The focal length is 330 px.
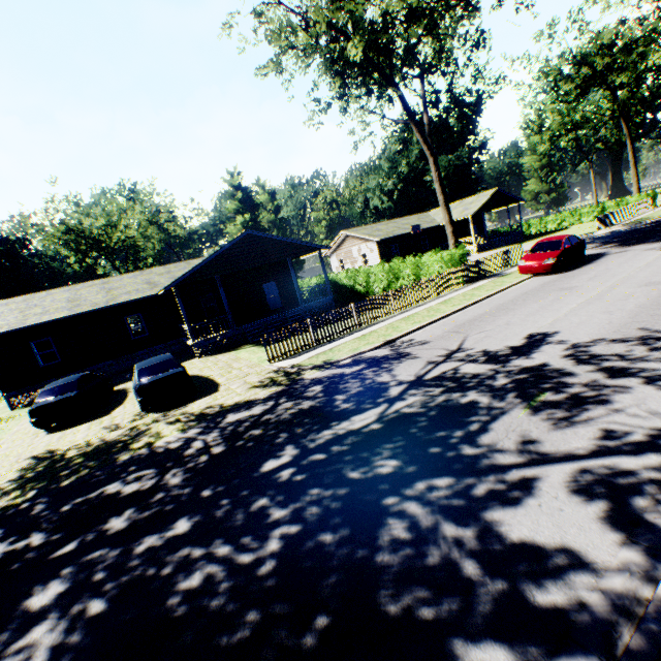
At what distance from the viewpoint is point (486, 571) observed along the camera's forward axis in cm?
351

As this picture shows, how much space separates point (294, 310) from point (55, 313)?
1439 cm

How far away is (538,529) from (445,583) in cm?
128

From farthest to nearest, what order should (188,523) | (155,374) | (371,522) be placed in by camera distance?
(155,374) → (188,523) → (371,522)

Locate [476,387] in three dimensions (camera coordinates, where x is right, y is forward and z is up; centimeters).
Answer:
(329, 743, -129)

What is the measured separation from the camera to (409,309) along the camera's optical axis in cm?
1741

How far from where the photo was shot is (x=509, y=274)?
1970 centimetres

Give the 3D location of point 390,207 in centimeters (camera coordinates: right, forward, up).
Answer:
(1075, 5878, 2195)

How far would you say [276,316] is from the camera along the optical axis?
72.6 ft

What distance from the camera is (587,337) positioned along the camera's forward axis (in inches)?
335

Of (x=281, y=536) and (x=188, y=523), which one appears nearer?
(x=281, y=536)

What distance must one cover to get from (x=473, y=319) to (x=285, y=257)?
13.7 meters

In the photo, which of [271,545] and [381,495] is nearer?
[271,545]

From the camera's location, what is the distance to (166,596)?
4.23 m

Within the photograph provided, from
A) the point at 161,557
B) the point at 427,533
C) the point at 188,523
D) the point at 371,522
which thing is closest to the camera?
the point at 427,533

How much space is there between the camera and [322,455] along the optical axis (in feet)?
21.0

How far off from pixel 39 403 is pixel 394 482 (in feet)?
48.1

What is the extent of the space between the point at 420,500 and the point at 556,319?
8572 mm

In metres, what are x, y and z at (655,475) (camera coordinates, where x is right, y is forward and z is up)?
(4.03, 4.11, -1.80)

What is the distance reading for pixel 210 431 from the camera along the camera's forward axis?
8.91 meters

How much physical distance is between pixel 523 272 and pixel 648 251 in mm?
5639

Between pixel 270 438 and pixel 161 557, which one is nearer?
pixel 161 557

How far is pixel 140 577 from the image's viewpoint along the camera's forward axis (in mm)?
4641
